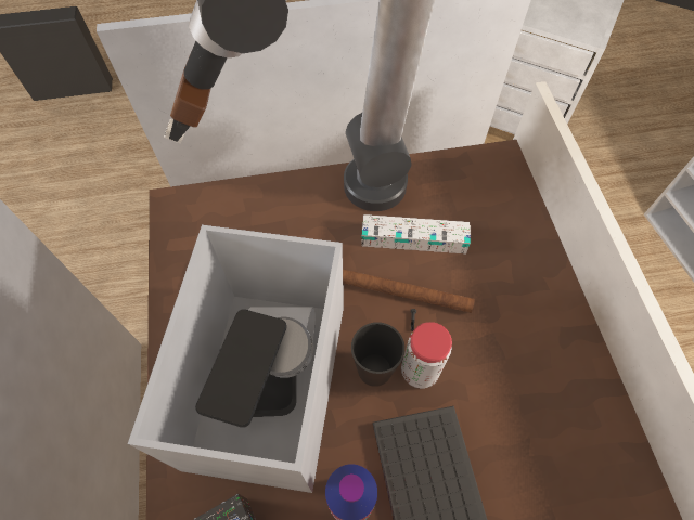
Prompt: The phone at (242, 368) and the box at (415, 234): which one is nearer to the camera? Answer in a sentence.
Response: Of the phone at (242, 368) and the box at (415, 234), nearest the camera position is the phone.

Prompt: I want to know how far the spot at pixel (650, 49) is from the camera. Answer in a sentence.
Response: Measured from the camera, the spot at pixel (650, 49) is 2393 mm away.

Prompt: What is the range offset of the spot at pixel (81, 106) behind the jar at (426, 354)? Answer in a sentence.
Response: The camera's distance to the spot at pixel (81, 106) is greater than its distance to the jar at (426, 354) by 1488 mm.

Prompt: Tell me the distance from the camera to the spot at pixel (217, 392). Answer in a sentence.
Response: The spot at pixel (217, 392) lies at roughly 708 mm from the camera.

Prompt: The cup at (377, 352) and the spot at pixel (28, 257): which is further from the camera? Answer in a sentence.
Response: Out of the cup at (377, 352) and the spot at pixel (28, 257), the one further from the camera is the spot at pixel (28, 257).

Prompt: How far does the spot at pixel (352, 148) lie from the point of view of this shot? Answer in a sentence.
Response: The depth of the spot at pixel (352, 148) is 942 mm.

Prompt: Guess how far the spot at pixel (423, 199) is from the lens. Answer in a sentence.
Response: The spot at pixel (423, 199) sits 1037 mm from the camera.

